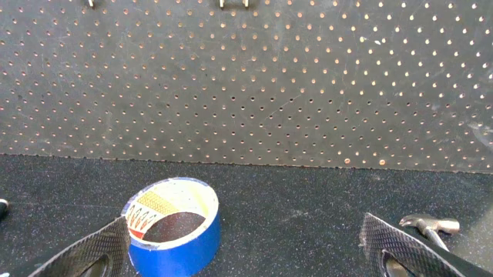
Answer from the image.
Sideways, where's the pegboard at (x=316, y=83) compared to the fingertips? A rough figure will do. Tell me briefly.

Roughly 8 centimetres right.

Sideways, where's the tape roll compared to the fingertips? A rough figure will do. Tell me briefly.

Roughly 6 centimetres left.

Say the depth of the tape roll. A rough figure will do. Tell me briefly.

21 centimetres or so.

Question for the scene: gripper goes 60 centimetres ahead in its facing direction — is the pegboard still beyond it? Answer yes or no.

No.

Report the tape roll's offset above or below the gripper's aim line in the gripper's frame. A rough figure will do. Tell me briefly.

Roughly 11 centimetres down.

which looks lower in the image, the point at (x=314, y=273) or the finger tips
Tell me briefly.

The point at (x=314, y=273) is lower in the image.

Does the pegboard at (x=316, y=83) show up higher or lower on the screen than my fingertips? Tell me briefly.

In the photo, the pegboard at (x=316, y=83) appears higher than the fingertips.

